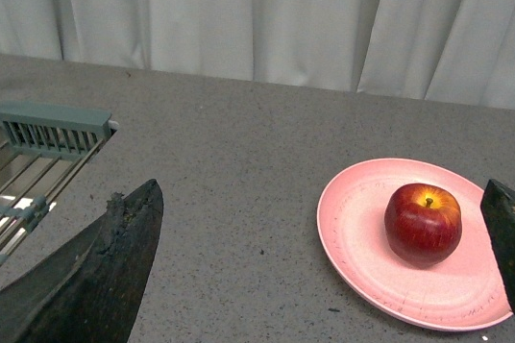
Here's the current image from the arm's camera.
Query: Scanning the photo from its left edge to its right, does the centre come after or before the apple?
[A] before [B] after
Result: [A]
Query: If this image were rotated 180 degrees, which side of the gripper would the apple be on, left or right?
[A] left [B] right
Result: [A]
